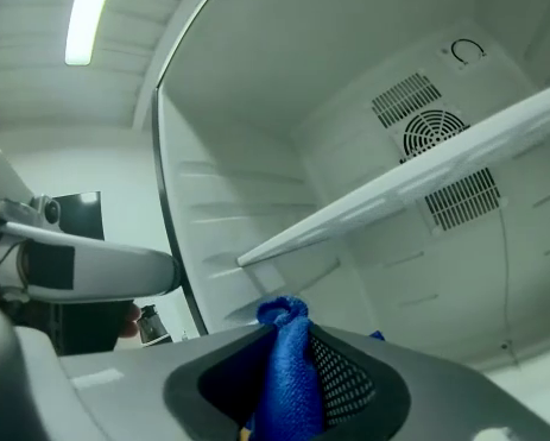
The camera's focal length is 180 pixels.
| farther of pixel x=128, y=231 and pixel x=323, y=104 | pixel x=128, y=231 |
| pixel x=358, y=302 distance from lens (mm) | 218 |
| distance from pixel x=327, y=147 to pixel x=203, y=351 (mm) | 276 |
| camera depth of pixel x=327, y=147 (mm) | 256 |
| depth at pixel x=203, y=351 (mm) | 64 |
